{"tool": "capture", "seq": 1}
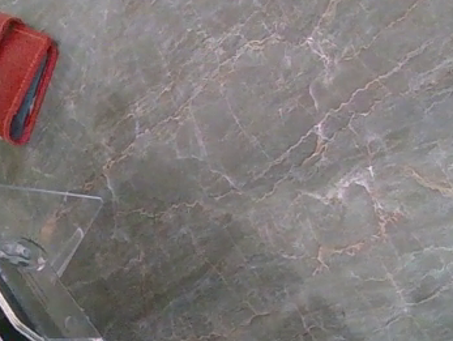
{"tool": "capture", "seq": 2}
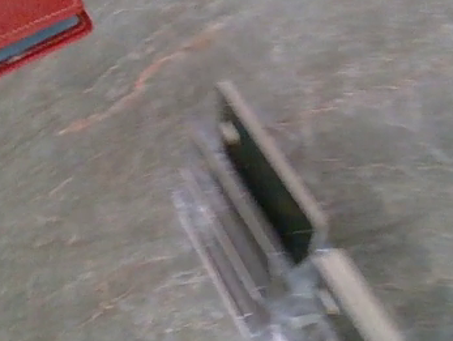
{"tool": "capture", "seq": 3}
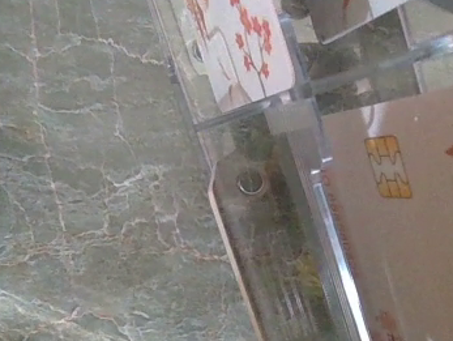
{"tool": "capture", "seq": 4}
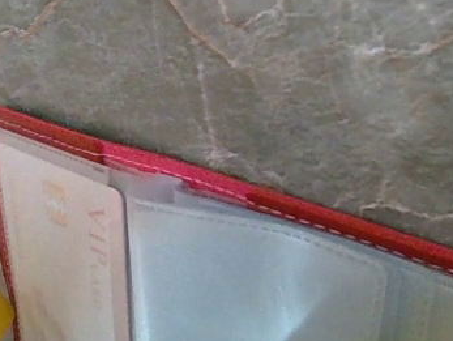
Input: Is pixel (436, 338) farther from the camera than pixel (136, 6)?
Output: no
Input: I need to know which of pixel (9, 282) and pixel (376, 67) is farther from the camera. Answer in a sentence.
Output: Of the two, pixel (9, 282) and pixel (376, 67), the farther is pixel (9, 282).
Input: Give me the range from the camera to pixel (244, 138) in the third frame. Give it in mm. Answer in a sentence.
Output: Pixel (244, 138) in the third frame appears at a camera distance of 137 mm.
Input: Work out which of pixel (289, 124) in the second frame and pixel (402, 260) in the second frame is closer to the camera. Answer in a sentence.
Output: For pixel (289, 124) in the second frame versus pixel (402, 260) in the second frame, closer to the camera is pixel (402, 260) in the second frame.
